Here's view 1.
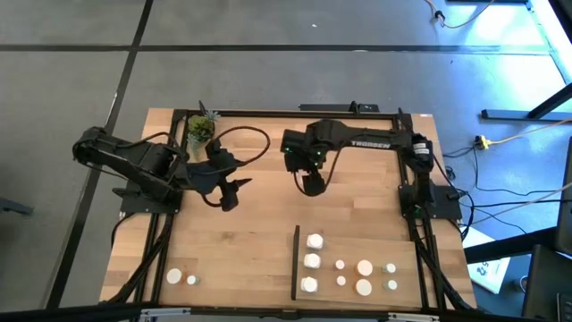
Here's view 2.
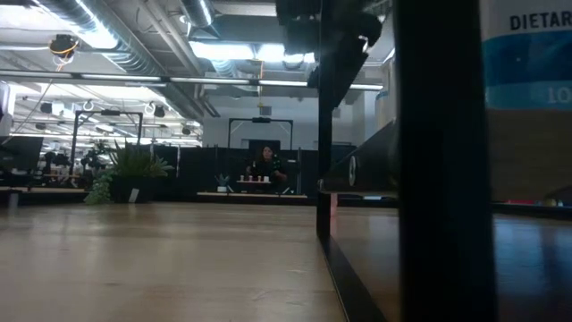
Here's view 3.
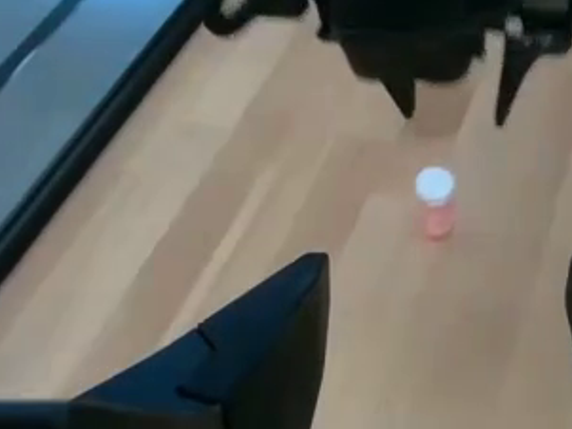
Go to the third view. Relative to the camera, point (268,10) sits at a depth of 11.2 in.
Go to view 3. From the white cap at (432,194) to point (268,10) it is 7.0 in.
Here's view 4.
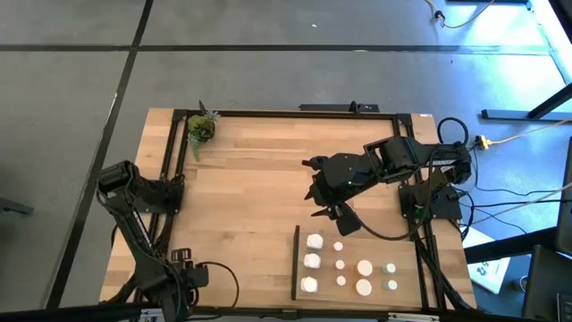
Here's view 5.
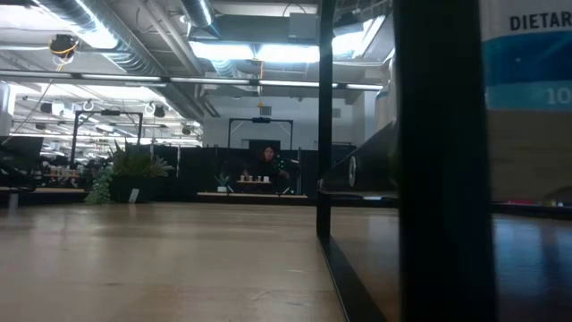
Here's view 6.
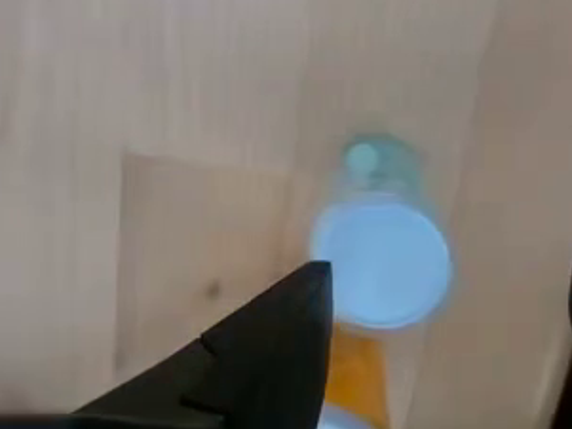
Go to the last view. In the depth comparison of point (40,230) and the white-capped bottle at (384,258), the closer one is the white-capped bottle at (384,258).
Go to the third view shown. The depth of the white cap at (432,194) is 15.8 in.
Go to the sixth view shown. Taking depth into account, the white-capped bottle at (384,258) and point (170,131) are 3.3 in apart.
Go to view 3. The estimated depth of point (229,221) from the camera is 19.9 in.
